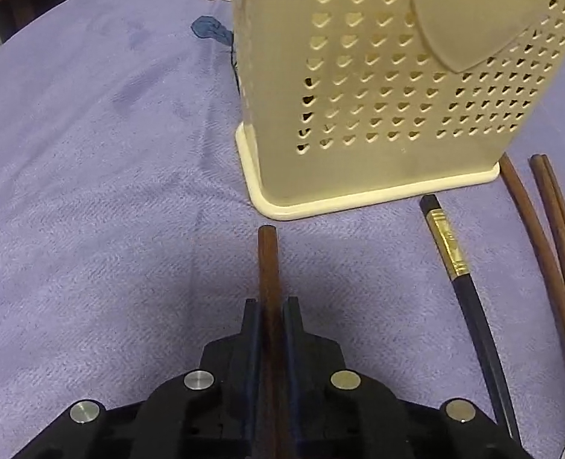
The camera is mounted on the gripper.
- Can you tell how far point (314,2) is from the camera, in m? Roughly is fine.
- About 0.08 metres.
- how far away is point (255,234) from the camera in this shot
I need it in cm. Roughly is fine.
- Point (255,234) sits about 15 centimetres away.
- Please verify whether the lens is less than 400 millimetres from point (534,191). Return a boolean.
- true
